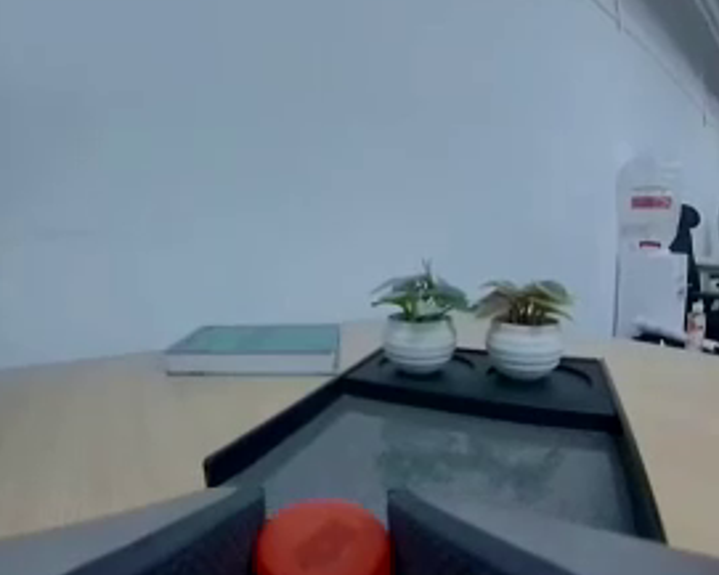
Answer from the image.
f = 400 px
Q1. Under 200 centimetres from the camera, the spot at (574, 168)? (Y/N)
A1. Y

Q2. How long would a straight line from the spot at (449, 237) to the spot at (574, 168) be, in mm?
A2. 875 millimetres

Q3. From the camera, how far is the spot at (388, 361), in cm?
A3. 35.7 centimetres

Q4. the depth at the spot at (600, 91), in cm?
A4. 175.4 centimetres

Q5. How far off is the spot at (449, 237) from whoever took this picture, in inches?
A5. 44.9 inches

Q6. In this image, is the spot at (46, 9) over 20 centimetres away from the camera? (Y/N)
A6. Y

